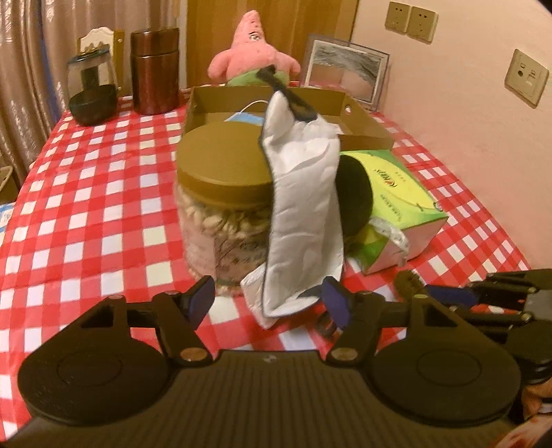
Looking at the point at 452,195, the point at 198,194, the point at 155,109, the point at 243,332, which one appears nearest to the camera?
the point at 198,194

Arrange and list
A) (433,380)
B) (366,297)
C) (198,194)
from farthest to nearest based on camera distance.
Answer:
(198,194) > (366,297) > (433,380)

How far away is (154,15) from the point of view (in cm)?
95.5

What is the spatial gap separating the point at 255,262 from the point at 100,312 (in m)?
0.144

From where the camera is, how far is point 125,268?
24.6 centimetres

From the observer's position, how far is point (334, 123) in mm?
532

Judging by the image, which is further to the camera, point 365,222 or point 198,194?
point 365,222

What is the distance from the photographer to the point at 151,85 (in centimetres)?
45.1

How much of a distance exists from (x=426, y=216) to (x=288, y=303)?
16.8cm

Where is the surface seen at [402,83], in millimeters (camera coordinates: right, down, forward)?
(350, -356, 542)

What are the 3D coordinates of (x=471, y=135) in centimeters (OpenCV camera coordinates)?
(43.0, -17.6, 40.2)

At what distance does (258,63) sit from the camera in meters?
0.498

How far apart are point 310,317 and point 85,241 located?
0.277 meters

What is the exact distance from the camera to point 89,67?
0.362 meters

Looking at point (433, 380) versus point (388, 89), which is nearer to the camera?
point (433, 380)

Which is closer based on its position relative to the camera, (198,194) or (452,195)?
(198,194)

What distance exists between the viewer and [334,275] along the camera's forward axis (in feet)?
0.778

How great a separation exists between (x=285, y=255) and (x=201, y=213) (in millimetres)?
66

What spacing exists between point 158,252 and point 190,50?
0.560m

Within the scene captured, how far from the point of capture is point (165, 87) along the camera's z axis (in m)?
0.472

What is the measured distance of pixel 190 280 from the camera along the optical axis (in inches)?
9.87

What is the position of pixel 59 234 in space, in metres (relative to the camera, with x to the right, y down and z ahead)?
(-0.277, 0.022, 0.256)

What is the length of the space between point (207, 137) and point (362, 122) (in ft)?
1.268
